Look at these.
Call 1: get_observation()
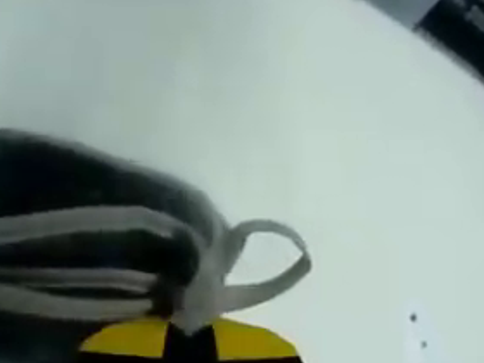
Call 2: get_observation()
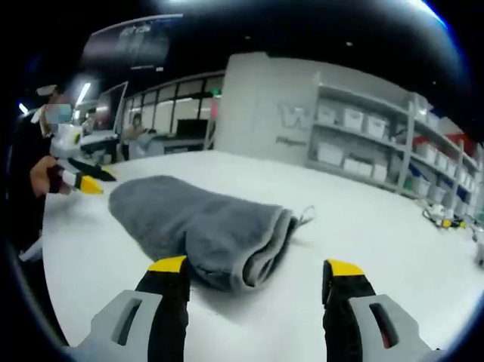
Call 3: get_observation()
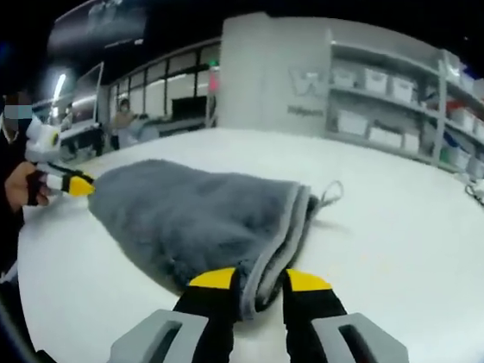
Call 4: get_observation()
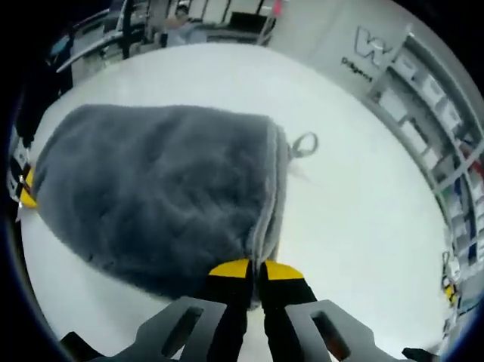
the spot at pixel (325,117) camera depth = 0.307 meters.
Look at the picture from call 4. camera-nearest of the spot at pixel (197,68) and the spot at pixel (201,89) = The spot at pixel (201,89).
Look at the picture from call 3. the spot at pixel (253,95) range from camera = 2.821 meters.
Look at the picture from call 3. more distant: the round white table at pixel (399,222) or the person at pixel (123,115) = The person.
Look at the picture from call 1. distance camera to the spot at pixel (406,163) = 0.412 meters.
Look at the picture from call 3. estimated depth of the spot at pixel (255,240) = 0.140 meters.
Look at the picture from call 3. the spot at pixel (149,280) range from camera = 0.132 meters.
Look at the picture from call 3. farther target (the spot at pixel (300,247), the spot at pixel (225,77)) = The spot at pixel (225,77).
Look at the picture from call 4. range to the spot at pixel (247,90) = 0.275 meters.
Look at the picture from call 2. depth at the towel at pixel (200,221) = 0.191 meters.
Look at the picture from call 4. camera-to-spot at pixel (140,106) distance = 0.187 meters.
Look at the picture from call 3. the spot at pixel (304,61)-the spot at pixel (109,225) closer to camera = The spot at pixel (109,225).
